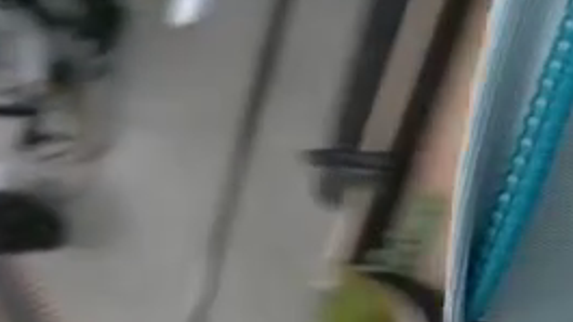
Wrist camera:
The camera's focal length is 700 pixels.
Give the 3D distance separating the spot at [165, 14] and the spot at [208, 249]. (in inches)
32.7 in.

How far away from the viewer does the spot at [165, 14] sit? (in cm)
255.2 cm.

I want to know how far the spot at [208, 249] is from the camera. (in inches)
92.4 in.

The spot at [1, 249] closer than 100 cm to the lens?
Nope.

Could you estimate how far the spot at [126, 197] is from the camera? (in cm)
283.5 cm.

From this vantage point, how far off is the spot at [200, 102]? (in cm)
237.6 cm.

